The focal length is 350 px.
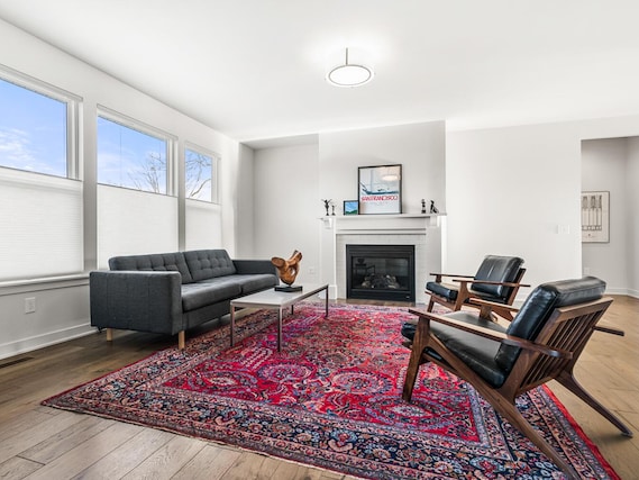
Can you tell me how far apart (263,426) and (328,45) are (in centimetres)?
302

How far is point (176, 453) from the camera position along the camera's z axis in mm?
1506

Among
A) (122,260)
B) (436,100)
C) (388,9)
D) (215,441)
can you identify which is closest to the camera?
(215,441)

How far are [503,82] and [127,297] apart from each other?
174 inches

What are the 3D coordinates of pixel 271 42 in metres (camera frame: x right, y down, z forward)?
(-0.43, -1.73, 3.08)

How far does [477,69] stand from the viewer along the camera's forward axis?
12.1 ft

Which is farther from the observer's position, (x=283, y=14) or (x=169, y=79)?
(x=169, y=79)

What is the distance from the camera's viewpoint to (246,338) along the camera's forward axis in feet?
10.5

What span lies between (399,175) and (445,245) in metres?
1.35

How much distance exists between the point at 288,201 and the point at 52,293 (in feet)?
13.2

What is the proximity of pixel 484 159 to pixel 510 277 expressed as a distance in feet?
8.78

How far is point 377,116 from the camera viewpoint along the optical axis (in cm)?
506

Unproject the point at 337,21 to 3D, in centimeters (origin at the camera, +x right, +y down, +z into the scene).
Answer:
(14, -173, 280)

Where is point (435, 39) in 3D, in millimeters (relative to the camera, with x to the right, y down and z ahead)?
(1000, -1737, 3110)

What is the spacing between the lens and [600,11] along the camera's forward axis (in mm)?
2761

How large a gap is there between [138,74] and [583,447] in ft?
14.9

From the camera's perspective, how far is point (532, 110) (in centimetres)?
488

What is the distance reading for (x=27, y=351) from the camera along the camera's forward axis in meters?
2.82

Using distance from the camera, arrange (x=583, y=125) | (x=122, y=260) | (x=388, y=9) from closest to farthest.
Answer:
(x=388, y=9) < (x=122, y=260) < (x=583, y=125)

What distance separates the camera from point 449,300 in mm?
3765

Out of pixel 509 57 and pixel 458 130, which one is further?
pixel 458 130

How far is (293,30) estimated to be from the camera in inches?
115

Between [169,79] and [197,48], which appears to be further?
[169,79]
